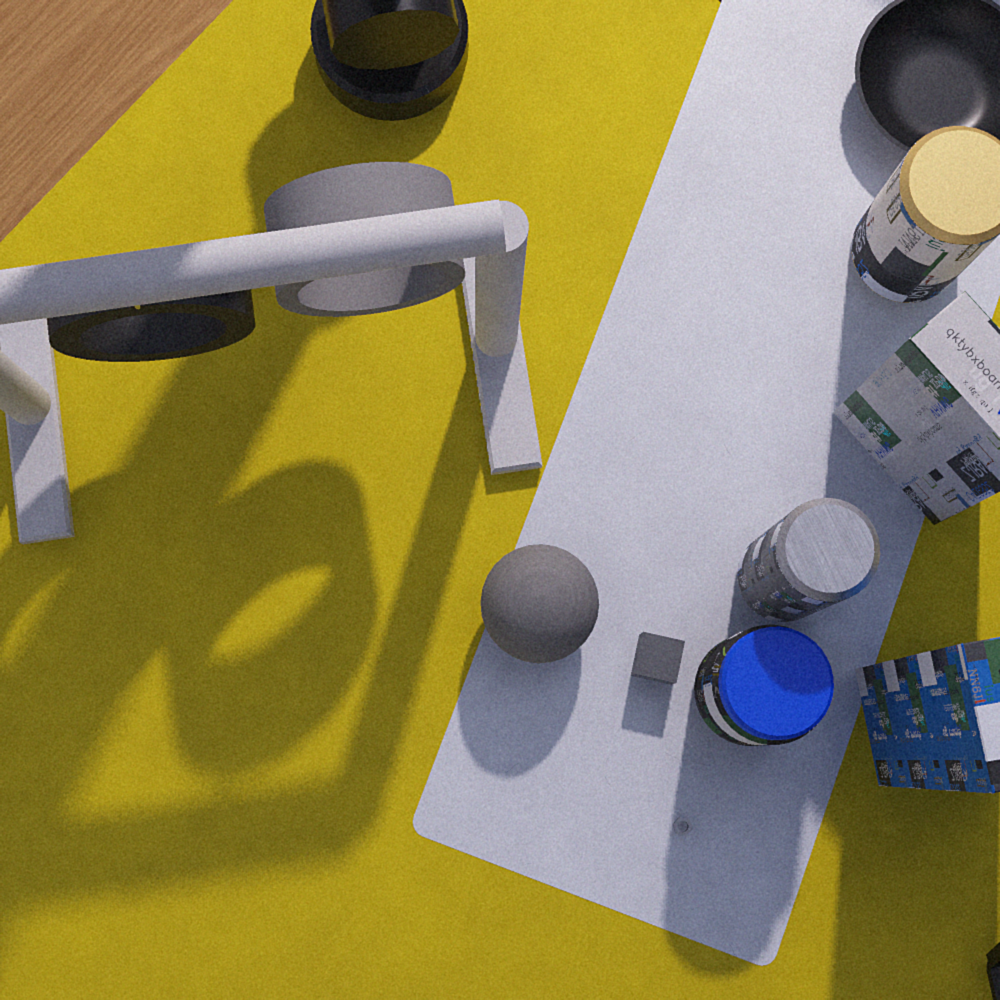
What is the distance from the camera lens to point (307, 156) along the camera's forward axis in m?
0.998

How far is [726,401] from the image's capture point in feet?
3.208

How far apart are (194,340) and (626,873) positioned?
384 millimetres

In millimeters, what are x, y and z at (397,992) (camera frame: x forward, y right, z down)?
(922, -58, 276)

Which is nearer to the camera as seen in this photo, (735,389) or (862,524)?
(862,524)

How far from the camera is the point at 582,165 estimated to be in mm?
999

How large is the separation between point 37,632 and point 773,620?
42.6 centimetres

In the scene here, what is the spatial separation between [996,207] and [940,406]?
12.1 cm

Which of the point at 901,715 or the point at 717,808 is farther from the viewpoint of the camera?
the point at 717,808

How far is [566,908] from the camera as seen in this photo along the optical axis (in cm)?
93.1

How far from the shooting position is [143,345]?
89.4 cm

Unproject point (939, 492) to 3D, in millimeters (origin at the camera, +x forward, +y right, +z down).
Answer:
(921, 246, -4)

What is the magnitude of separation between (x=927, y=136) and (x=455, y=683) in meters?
0.400

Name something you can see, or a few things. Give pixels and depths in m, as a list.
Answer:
- jar [764, 686]: 0.855 m
- can [809, 560]: 0.828 m

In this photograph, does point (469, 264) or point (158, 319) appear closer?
point (158, 319)

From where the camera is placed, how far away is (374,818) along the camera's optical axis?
93.7 centimetres

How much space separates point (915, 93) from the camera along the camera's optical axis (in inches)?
39.58

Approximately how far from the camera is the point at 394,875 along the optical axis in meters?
0.932
